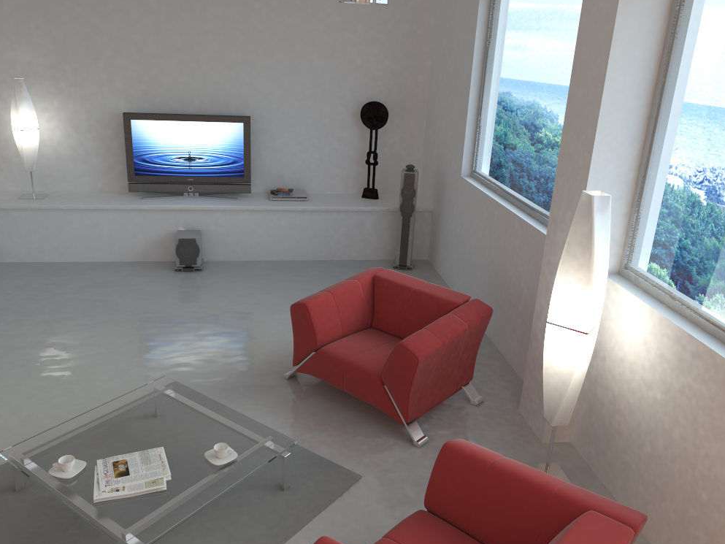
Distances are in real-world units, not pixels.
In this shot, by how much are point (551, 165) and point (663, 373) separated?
200cm

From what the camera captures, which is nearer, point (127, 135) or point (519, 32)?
point (519, 32)

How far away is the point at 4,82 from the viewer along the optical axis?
6882 millimetres

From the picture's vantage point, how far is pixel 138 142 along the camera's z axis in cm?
709

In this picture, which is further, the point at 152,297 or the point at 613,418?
the point at 152,297

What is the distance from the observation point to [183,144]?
23.5ft

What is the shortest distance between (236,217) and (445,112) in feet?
8.41

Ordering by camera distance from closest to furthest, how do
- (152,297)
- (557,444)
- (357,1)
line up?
1. (557,444)
2. (357,1)
3. (152,297)

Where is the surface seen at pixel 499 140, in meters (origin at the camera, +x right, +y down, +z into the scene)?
(1.23, -1.19, 5.86)

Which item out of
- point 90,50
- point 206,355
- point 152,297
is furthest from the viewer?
point 90,50

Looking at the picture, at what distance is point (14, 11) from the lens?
21.9 ft

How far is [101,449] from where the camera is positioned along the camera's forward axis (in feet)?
11.6

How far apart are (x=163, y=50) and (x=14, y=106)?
1.64 meters

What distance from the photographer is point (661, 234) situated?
3.57 m

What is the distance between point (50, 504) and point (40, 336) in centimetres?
222

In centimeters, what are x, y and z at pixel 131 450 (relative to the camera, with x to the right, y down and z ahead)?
(-126, 97, 353)

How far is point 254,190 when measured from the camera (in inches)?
304

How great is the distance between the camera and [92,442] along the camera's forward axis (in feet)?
11.8

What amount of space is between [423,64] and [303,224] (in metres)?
2.34

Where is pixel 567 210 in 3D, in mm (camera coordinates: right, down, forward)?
(1244, -372, 3932)

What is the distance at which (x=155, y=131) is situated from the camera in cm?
707

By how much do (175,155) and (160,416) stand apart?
4077 millimetres

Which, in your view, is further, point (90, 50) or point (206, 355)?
point (90, 50)
